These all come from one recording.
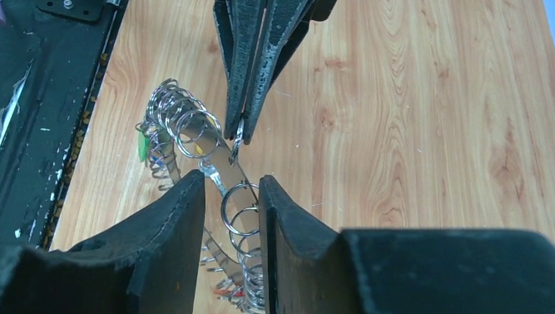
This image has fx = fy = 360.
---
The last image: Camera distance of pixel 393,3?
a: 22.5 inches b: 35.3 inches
a
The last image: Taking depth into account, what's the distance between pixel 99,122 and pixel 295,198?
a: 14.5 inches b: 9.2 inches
b
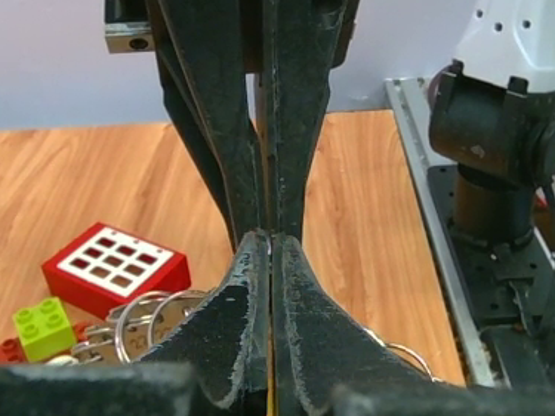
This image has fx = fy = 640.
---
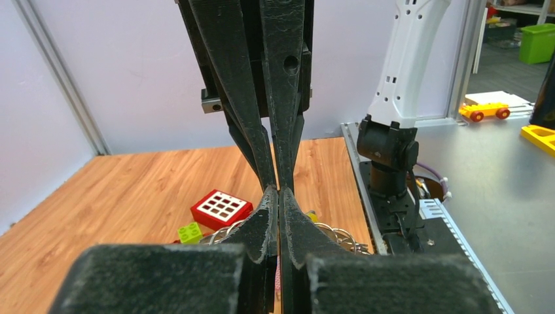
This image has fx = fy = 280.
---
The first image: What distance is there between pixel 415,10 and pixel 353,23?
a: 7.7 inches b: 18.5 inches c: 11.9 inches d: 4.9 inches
d
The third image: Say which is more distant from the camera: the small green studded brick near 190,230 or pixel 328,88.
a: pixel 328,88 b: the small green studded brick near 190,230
a
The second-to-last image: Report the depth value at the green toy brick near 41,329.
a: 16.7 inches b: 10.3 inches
a
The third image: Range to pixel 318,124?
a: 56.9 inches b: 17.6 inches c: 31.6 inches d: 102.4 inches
c
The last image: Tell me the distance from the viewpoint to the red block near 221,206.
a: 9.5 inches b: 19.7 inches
b
